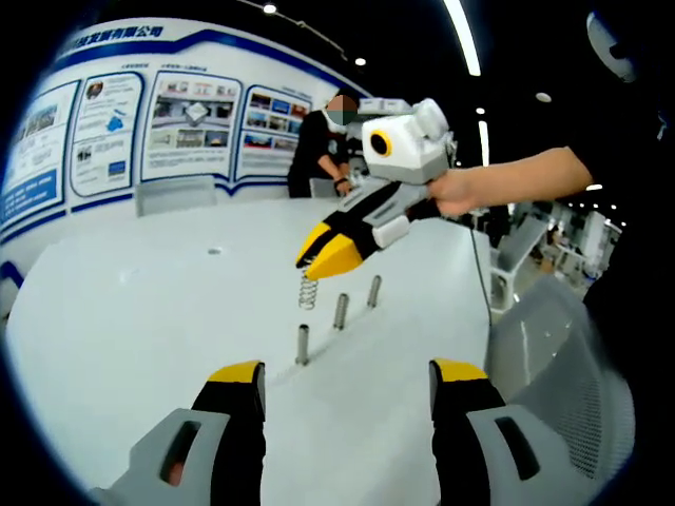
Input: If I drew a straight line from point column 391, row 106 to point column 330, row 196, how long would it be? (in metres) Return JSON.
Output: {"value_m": 1.62}
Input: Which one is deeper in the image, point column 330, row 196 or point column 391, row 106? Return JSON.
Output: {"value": "point column 391, row 106"}
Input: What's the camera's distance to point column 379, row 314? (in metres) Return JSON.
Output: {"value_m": 0.37}
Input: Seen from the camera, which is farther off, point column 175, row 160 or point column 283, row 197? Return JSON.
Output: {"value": "point column 283, row 197"}
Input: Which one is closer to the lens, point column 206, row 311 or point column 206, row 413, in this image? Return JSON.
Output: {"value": "point column 206, row 413"}
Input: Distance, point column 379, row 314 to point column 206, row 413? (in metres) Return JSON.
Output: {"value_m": 0.34}
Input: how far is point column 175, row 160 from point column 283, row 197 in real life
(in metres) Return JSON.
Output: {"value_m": 1.45}
